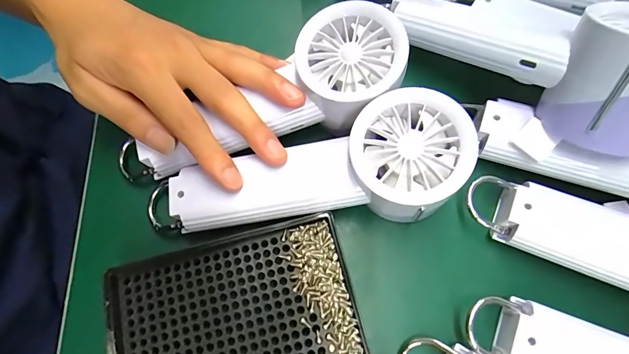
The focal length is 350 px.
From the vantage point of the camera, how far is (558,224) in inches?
7.97

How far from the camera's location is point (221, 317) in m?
0.20

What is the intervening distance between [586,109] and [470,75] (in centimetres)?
7.1

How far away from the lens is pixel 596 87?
0.578 feet

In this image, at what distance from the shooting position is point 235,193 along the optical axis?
8.07 inches

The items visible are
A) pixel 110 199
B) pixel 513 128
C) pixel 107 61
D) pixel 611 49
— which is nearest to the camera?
pixel 611 49

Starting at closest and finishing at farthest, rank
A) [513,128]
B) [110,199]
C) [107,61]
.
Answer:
[107,61]
[513,128]
[110,199]

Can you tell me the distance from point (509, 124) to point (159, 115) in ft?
0.69

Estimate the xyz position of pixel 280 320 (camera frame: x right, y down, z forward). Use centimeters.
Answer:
(-2.0, 8.3, 20.3)

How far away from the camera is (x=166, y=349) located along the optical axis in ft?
0.65

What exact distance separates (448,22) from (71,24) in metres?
0.24

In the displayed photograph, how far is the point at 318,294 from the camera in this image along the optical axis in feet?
0.67

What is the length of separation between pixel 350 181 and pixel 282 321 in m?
0.09

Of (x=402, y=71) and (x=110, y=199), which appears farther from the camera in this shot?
(x=110, y=199)

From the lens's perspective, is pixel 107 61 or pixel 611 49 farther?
pixel 107 61

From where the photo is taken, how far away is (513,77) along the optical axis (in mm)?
215

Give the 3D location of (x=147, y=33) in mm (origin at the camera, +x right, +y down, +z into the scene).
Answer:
(-102, -88, 214)

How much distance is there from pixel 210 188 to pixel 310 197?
60 mm

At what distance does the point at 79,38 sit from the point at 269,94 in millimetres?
119

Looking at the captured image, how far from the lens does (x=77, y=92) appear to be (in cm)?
20.6

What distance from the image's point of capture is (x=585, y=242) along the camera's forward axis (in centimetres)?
19.8

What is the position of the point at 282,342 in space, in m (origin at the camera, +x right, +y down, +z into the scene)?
(-0.018, 0.094, 0.199)

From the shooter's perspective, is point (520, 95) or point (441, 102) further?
point (520, 95)
